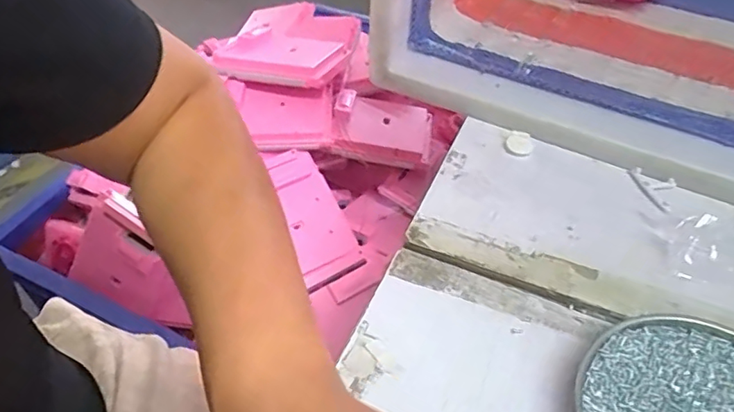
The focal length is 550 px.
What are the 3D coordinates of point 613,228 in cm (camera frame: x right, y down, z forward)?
(18.2, 1.7, 40.5)

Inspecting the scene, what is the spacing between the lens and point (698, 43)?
22.21 inches

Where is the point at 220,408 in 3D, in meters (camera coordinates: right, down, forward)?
(-0.059, 0.082, 0.221)

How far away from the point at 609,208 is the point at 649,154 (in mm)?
60

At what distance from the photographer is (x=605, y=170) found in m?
0.449

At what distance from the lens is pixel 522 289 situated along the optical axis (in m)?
0.372

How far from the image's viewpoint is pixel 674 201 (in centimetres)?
42.3

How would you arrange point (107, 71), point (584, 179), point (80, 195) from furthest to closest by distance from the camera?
point (80, 195) → point (584, 179) → point (107, 71)

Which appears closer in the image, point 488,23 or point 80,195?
point 488,23

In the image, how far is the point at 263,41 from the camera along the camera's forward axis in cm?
76.1

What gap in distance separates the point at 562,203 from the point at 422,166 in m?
0.340

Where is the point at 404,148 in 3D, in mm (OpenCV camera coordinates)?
(51, -76, 731)

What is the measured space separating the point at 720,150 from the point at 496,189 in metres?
0.181

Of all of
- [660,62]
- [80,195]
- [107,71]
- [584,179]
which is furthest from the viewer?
[80,195]

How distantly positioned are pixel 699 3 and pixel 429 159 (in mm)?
366

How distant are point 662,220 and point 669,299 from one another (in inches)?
2.87

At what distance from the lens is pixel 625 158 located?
44.5cm

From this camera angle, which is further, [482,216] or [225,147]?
[482,216]

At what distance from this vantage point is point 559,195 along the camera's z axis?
1.410 feet

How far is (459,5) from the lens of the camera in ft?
1.962

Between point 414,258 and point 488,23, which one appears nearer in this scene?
point 414,258

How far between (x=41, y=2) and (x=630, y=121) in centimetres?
42.8

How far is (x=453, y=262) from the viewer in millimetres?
385
